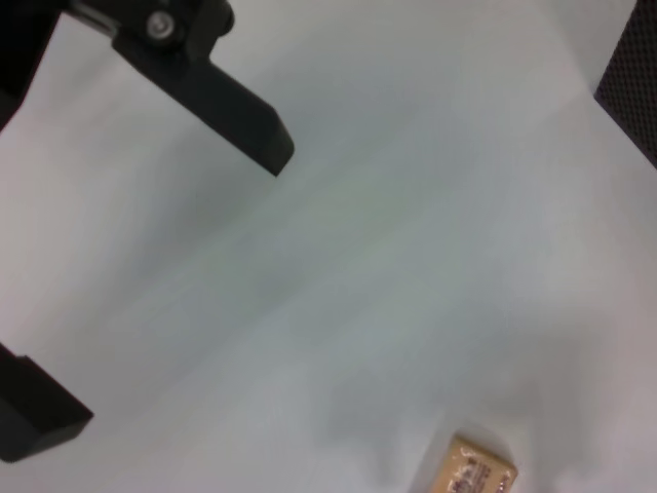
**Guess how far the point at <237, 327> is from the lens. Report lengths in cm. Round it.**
about 23 cm

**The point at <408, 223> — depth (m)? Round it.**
about 0.22 m

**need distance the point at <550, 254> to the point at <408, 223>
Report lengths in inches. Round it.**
about 2 in

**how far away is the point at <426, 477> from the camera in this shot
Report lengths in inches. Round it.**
about 8 in

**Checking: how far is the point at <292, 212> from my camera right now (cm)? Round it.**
about 23 cm

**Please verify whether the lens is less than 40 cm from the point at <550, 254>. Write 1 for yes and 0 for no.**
1

